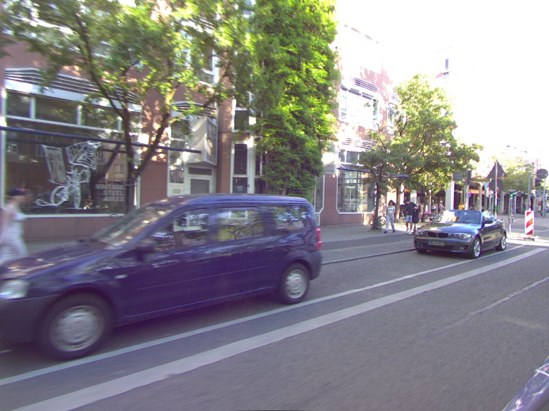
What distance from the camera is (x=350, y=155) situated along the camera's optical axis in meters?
24.1

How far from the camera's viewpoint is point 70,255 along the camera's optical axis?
351 cm

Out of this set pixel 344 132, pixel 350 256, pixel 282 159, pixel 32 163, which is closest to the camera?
pixel 350 256

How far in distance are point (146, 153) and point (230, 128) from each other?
4460 millimetres

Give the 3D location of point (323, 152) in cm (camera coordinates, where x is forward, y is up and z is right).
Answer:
(1712, 259, 244)

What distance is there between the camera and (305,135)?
1378 cm

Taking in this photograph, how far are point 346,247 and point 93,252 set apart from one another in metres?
8.21

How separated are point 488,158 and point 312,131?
40523 mm

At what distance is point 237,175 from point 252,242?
30.9ft

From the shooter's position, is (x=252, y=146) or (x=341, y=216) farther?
(x=341, y=216)

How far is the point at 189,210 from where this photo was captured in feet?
15.3

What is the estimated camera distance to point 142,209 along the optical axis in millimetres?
4467

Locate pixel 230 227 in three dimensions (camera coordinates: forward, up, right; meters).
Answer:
(5.62, -0.35, -0.73)

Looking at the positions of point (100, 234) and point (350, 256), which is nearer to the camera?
point (100, 234)

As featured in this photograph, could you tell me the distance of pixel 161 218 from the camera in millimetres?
3914

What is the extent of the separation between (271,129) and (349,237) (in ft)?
17.0

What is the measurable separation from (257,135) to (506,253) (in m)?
9.30

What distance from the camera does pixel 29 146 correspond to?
33.8 feet

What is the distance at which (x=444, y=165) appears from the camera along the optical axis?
22287 mm

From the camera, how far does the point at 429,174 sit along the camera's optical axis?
29032 millimetres

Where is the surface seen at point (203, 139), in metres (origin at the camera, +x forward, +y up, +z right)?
(12.42, 2.34, -2.61)

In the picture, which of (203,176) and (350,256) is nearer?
(350,256)

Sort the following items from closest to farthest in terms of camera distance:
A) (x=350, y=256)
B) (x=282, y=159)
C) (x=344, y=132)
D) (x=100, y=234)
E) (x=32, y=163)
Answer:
(x=100, y=234) < (x=350, y=256) < (x=32, y=163) < (x=282, y=159) < (x=344, y=132)
